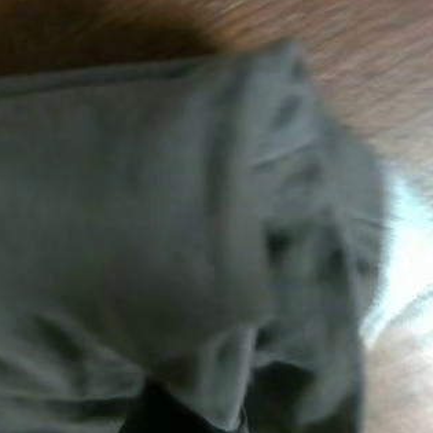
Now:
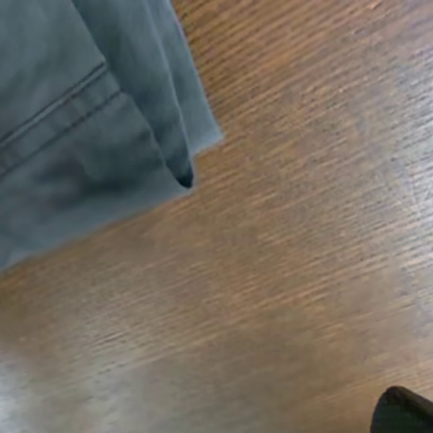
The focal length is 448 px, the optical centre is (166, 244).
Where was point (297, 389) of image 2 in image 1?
out of view
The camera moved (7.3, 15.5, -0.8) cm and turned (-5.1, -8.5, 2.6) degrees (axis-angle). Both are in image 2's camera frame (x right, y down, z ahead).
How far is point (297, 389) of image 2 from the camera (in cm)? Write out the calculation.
Match in image 1: out of view, so can't triangulate
Estimated depth ≈ 19.9 cm
